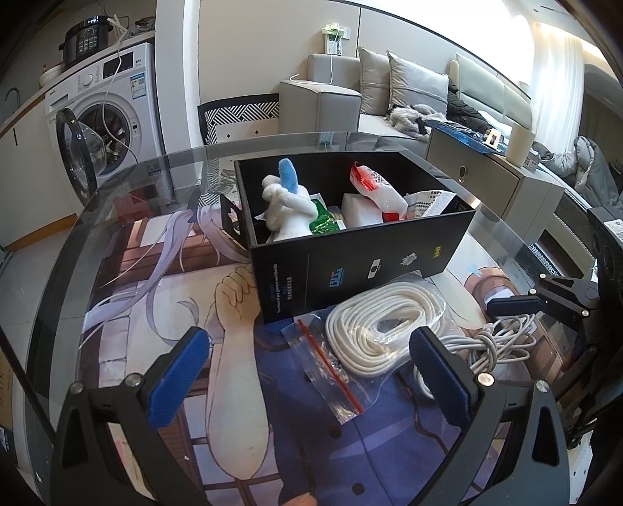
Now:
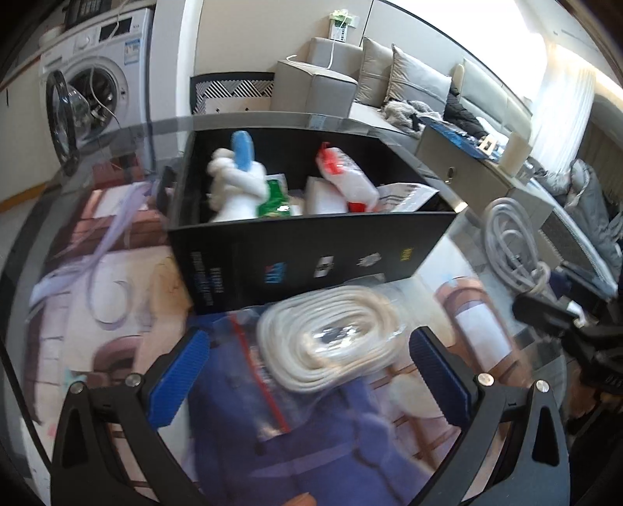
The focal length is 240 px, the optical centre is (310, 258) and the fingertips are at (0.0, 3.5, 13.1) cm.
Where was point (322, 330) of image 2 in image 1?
[379, 322]
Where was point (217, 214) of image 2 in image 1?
[278, 233]
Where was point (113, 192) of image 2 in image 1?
[155, 221]
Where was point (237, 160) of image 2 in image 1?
[285, 184]
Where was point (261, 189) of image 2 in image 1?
[312, 208]
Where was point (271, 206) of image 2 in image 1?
[320, 222]
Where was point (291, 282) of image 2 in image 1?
[347, 285]
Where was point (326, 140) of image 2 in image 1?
[354, 159]
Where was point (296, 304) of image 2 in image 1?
[355, 304]
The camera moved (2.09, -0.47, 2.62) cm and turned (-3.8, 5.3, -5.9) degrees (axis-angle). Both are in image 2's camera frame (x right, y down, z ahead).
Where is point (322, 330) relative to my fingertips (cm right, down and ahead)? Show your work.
Match in image 1: (379, 322)
Lens distortion: too large to triangulate
Depth by eye ≈ 13.1 cm
Right of the camera = (x − centre x) × depth ÷ focal length = (322 − 310) × 13.1 ÷ 240 = 0.7 cm
Down from the camera = (y − centre y) × depth ÷ focal length = (330 − 258) × 13.1 ÷ 240 = 3.9 cm
Offset = (right, down, depth) − fingertips = (0.7, 3.9, 13.1) − (0.0, 3.5, 13.1) = (0.7, 0.4, 0.0) cm
Between the fingers? yes
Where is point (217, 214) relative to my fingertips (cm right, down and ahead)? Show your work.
Match in image 1: (278, 233)
Lens distortion: too large to triangulate
Depth by eye ≈ 13.7 cm
Right of the camera ≈ -5.6 cm
Down from the camera ≈ -2.7 cm
Offset = (right, down, depth) − fingertips = (-5.6, -2.7, 13.7) − (0.0, 3.5, 13.1) = (-5.6, -6.2, 0.6) cm
Between the fingers? no
